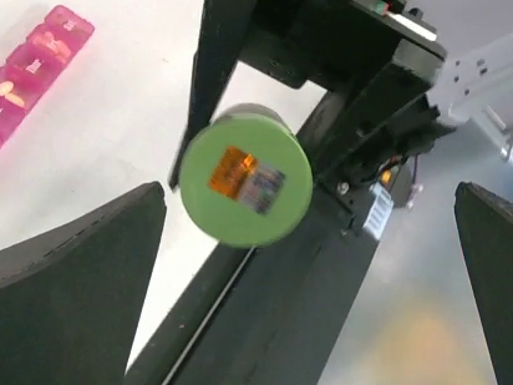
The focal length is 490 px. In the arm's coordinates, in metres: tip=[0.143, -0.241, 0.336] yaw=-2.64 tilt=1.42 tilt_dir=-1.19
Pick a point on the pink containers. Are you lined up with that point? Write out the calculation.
Pink containers: at (0, 107)
Spot straight below the gripper: (236, 228)
Offset right in the image ~ -0.086 m
Offset up in the image ~ 0.150 m
Image right, in the arm's axes = (cos(yaw), sin(yaw)) = (cos(-2.64), sin(-2.64)) = (-0.877, -0.481)
Image up, in the arm's axes = (-sin(yaw), cos(yaw)) = (0.481, -0.877)
Move = offset right * image right + offset up * image up = -0.086 * (-0.877, -0.481) + 0.150 * (0.481, -0.877) = (0.148, -0.090) m
Target = tip + move = (0.143, -0.241) + (0.148, -0.090) = (0.291, -0.331) m
Distance to move = sqrt(0.148**2 + (-0.090)**2) = 0.173 m
Lined up (within 0.02 m)? 0.173 >= 0.02, so no
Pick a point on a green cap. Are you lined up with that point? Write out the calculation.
Green cap: at (247, 177)
Spot straight below the gripper: (236, 228)
Offset right in the image ~ -0.002 m
Offset up in the image ~ 0.017 m
Image right, in the arm's axes = (cos(yaw), sin(yaw)) = (cos(-2.64), sin(-2.64)) = (-0.877, -0.481)
Image up, in the arm's axes = (-sin(yaw), cos(yaw)) = (0.481, -0.877)
Move = offset right * image right + offset up * image up = -0.002 * (-0.877, -0.481) + 0.017 * (0.481, -0.877) = (0.010, -0.014) m
Target = tip + move = (0.143, -0.241) + (0.010, -0.014) = (0.153, -0.255) m
Distance to move = sqrt(0.010**2 + (-0.014)**2) = 0.017 m
Lined up (within 0.02 m)? 0.017 < 0.02, so yes
